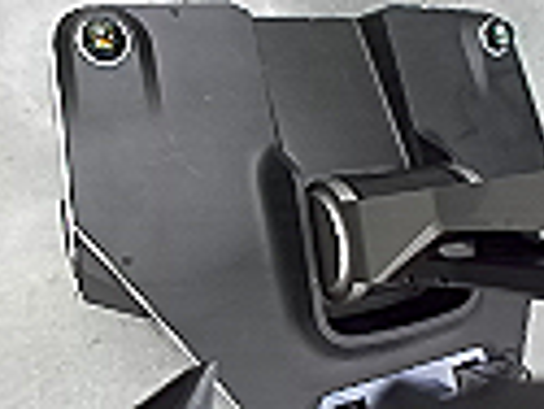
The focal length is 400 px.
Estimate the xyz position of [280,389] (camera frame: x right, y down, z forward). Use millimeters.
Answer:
(9, 187, 398)

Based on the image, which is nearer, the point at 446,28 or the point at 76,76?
the point at 76,76

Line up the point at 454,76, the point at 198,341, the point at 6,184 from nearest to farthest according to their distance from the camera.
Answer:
the point at 198,341 < the point at 454,76 < the point at 6,184

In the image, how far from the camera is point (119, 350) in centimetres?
67.8

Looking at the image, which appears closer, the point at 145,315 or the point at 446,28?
the point at 145,315

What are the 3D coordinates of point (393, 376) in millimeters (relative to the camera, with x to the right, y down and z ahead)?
(136, 192, 441)

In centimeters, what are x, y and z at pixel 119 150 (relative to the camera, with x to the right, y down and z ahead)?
(-15.7, -5.6, 40.6)

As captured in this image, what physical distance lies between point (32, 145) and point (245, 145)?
0.430m

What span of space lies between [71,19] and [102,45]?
45 mm

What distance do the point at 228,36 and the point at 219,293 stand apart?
298 millimetres

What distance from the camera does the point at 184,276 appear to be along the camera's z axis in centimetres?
39.5

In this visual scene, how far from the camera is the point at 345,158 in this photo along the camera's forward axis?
0.518m

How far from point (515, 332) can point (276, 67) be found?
46.8 cm

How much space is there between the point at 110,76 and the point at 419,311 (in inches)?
17.05

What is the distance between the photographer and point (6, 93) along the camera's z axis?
2.144 ft

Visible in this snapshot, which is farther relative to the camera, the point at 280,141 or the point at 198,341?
the point at 280,141

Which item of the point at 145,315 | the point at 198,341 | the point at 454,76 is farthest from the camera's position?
the point at 454,76

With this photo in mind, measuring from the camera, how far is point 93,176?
39.4cm

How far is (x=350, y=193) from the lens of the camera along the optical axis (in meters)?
0.376

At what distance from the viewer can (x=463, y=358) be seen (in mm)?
473

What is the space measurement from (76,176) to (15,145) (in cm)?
35.5

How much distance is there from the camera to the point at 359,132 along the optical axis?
0.533 m

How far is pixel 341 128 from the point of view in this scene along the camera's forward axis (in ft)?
1.733
